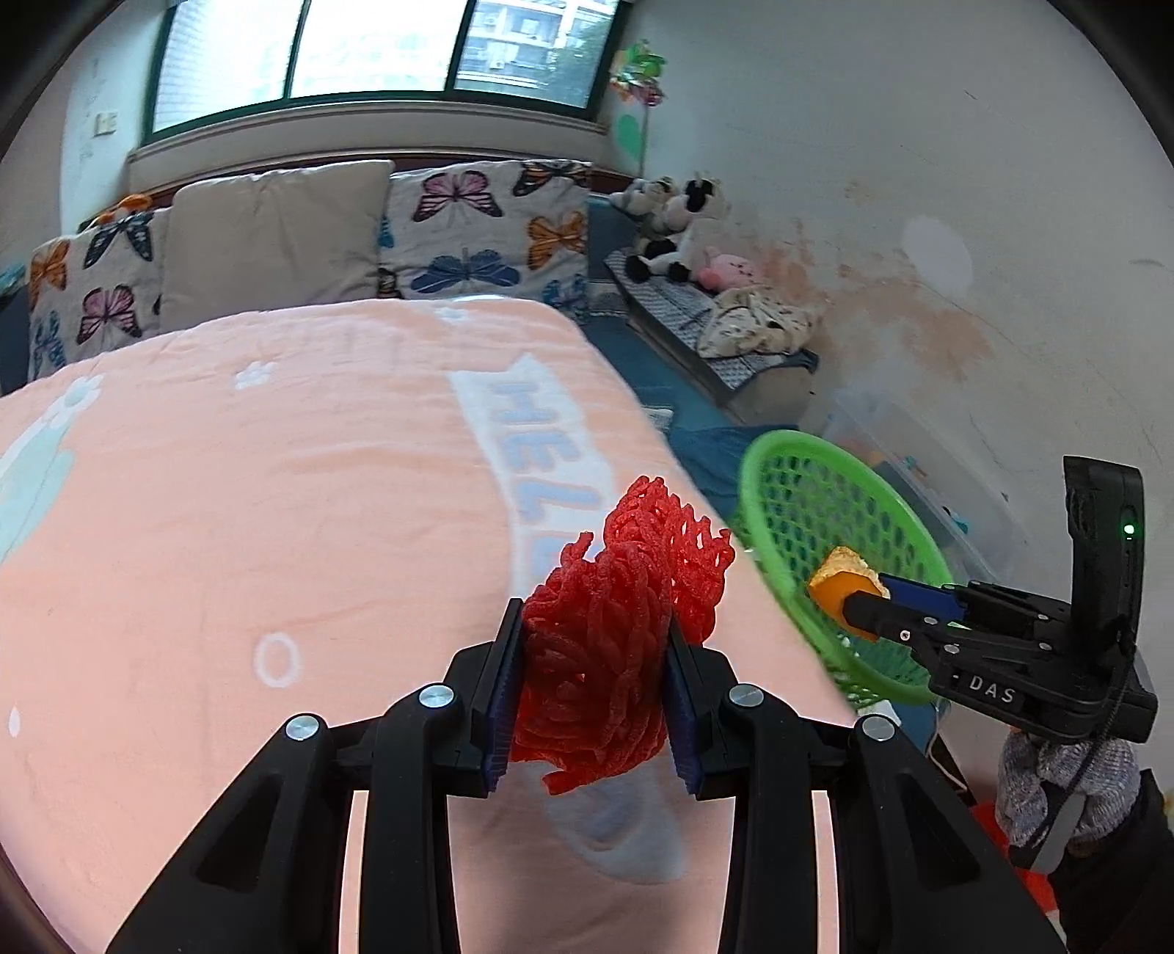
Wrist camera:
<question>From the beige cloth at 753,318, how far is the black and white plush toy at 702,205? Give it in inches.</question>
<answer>16.5</answer>
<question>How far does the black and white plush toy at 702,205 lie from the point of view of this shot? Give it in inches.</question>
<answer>40.5</answer>
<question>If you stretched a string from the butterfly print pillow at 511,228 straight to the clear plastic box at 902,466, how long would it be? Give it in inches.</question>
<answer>39.0</answer>
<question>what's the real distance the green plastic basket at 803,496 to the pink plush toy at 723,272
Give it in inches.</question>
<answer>33.9</answer>
